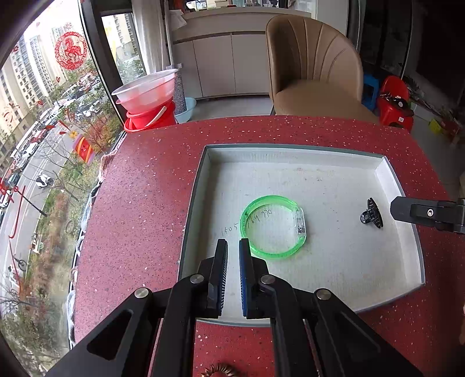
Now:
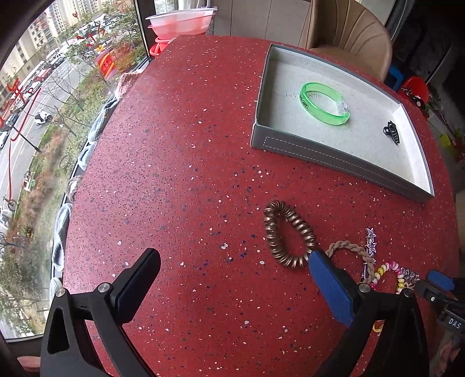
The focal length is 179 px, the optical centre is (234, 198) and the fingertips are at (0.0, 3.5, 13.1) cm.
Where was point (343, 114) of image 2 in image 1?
[297, 241]
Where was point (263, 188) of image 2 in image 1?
[203, 350]
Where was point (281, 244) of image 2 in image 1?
out of view
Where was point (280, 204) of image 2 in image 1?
[216, 367]
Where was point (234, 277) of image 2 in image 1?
out of view
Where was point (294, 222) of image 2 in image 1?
out of view
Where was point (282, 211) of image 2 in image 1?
[219, 371]
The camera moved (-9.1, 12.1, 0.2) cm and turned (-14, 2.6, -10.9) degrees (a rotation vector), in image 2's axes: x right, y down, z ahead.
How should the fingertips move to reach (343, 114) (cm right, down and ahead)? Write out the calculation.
Same point in image 1: (297, 241)
Lens distortion: too large to triangulate
Depth ≈ 19.5 cm
Right of the camera ≈ 15.0 cm
Down from the camera ≈ -11.6 cm
Offset = (right, down, depth) - fingertips = (15.0, -11.6, 19.5) - (0.0, 3.5, 13.1) = (15.0, -15.1, 6.4) cm
Between the fingers? no
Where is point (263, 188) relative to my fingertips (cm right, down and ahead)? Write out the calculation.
Same point in image 1: (203, 350)
Lens distortion: too large to triangulate
Depth ≈ 16.4 cm
Right of the camera = (x - centre x) × depth / focal length = (263 - 234) × 16.4 / 179 = 2.7 cm
Down from the camera = (y - centre y) × depth / focal length = (188 - 198) × 16.4 / 179 = -0.9 cm
Offset = (right, down, depth) - fingertips = (2.7, -0.9, 16.4) - (0.0, 3.5, 13.1) = (2.7, -4.4, 3.3) cm
Between the fingers? no
